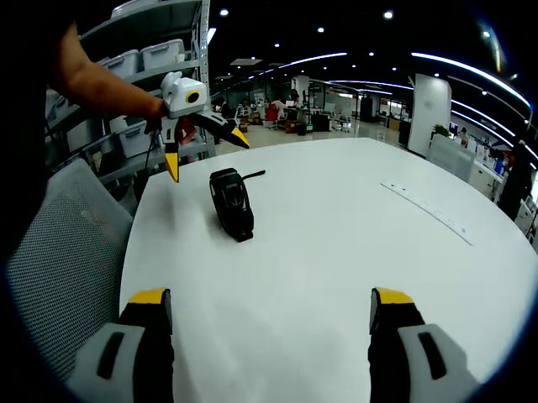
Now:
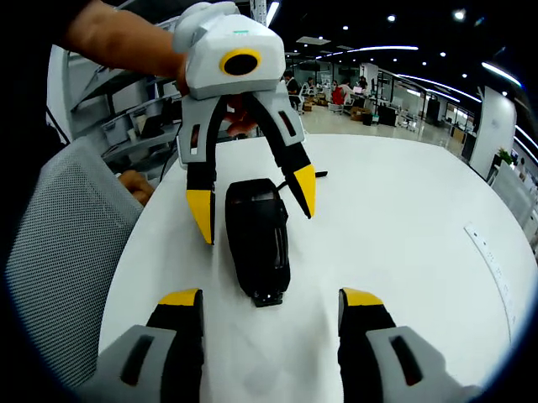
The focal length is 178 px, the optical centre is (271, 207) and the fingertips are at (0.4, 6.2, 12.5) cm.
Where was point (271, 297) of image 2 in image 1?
[246, 234]
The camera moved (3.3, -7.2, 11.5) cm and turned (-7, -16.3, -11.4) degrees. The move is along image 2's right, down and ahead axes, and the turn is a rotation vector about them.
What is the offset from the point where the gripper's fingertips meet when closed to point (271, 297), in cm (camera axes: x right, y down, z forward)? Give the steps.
Match in image 1: (246, 234)
Lens distortion: too large to triangulate
Estimated depth ≈ 13.3 cm
Right of the camera ≈ 0.0 cm
Down from the camera ≈ 7.4 cm
From the fingertips = (right, down, depth) - fingertips = (0.0, 7.4, 13.3) - (0.4, 6.2, 12.5) = (-0.4, 1.2, 0.8) cm
Between the fingers? maybe
